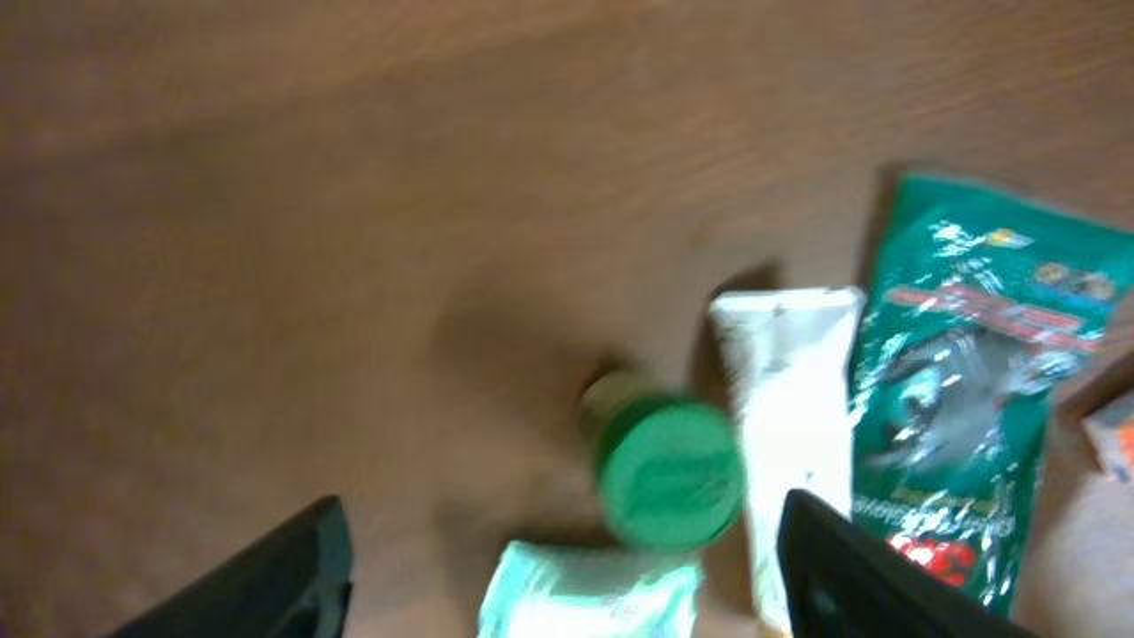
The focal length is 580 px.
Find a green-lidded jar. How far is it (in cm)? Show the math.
Pixel: (663, 440)
Edges: (593, 473), (735, 442)
Apparent size = √((735 - 593)² + (473 - 442)²) = 145 px
Real size ≈ 6.3 cm
Distance = focal length × real size / apparent size = 580 × 6.3 / 145 = 25.2 cm
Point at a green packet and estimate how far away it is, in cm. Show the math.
Pixel: (569, 592)
Edges: (488, 589), (697, 589)
Apparent size = 697 - 488 = 209 px
Real size ≈ 11.7 cm
Distance = focal length × real size / apparent size = 580 × 11.7 / 209 = 32.5 cm
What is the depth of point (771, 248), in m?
0.331
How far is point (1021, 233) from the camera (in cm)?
32.2
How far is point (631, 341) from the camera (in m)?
0.325
